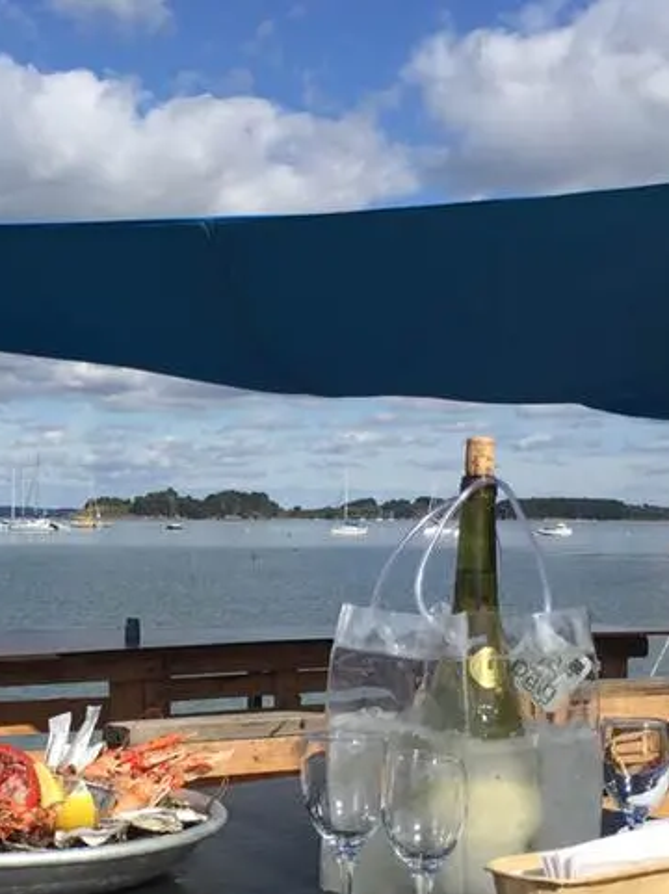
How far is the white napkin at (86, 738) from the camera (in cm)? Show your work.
Endpoints: (101, 706), (74, 770)
True size ≈ 8.3 cm
Apparent size = √((101 - 74)² + (770 - 706)²) = 69 px
Focal length ≈ 1580 px
Depth = focal length × true size / apparent size = 1580 × 8.3 / 69 = 190.1 cm
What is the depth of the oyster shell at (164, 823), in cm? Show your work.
Endpoints: (113, 824), (209, 816)
True size ≈ 10.3 cm
Apparent size = √((209 - 113)² + (824 - 816)²) = 96 px
Depth = focal length × true size / apparent size = 1580 × 10.3 / 96 = 169.5 cm
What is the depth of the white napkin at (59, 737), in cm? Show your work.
Endpoints: (65, 712), (56, 769)
True size ≈ 7.0 cm
Apparent size = √((65 - 56)² + (769 - 712)²) = 58 px
Depth = focal length × true size / apparent size = 1580 × 7.0 / 58 = 190.7 cm
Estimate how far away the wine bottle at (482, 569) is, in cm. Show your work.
Endpoints: (467, 440), (497, 737)
True size ≈ 30.6 cm
Apparent size = √((497 - 467)² + (737 - 440)²) = 299 px
Depth = focal length × true size / apparent size = 1580 × 30.6 / 299 = 161.7 cm
